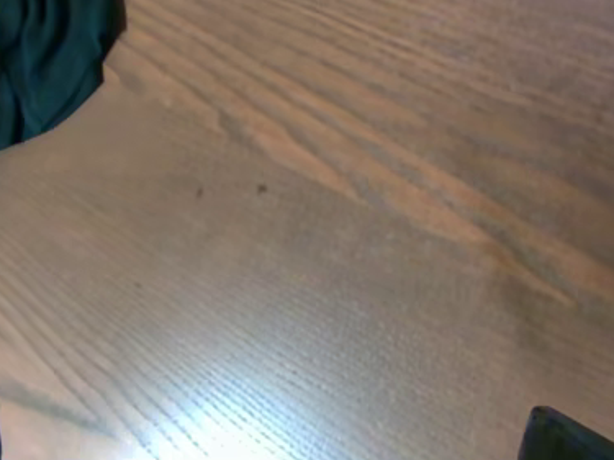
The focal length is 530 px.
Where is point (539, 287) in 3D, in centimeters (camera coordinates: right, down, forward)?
(10.6, 2.7, 25.3)

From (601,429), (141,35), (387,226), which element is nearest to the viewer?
(601,429)

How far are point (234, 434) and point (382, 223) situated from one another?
13.4cm

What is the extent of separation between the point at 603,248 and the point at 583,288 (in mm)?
21

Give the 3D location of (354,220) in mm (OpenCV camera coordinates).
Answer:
(24, -5, 282)

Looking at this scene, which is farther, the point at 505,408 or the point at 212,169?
the point at 212,169

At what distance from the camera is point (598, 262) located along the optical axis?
0.25m

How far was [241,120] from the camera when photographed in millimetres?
313

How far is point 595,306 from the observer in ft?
0.81

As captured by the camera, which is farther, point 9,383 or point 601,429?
point 9,383

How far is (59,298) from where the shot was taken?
31.7 centimetres

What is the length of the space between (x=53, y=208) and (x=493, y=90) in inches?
10.65

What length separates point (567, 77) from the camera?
27.3 centimetres

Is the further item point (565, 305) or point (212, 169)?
point (212, 169)

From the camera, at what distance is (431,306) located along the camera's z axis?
0.26 m

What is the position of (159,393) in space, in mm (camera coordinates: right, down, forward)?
(-82, 92, 287)

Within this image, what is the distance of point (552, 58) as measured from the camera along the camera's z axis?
27.7 centimetres

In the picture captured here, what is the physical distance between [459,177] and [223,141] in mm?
133

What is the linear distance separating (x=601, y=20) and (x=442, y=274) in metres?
0.15

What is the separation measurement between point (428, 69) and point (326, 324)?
0.14 meters

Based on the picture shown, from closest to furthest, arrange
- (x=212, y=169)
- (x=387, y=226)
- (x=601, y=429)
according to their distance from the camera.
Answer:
(x=601, y=429), (x=387, y=226), (x=212, y=169)

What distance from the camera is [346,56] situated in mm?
305

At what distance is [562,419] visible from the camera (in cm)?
8.8
